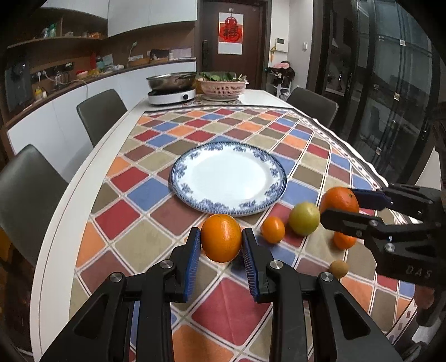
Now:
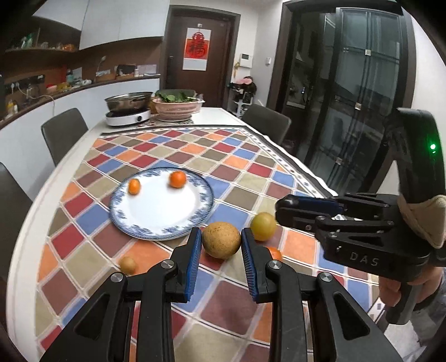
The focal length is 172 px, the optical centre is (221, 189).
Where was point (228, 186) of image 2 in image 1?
[295, 164]
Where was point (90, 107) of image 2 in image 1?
[125, 91]
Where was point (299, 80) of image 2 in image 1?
[336, 67]
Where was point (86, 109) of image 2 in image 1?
[122, 92]
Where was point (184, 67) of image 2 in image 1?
[219, 51]
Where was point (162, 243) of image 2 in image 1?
[240, 218]
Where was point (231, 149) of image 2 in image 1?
[287, 129]
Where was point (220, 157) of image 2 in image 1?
[278, 136]
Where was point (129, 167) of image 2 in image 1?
[184, 142]
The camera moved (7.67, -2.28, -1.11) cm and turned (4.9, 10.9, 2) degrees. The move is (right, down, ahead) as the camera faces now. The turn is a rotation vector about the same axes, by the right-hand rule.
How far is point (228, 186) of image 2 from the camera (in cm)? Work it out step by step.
In image 1: (295, 164)
Lens distortion: too large to triangulate
Depth by eye ≈ 40.9 cm
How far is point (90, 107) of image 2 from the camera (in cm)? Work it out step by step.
In image 1: (125, 91)
Lens distortion: too large to triangulate
Depth by eye ≈ 134.5 cm
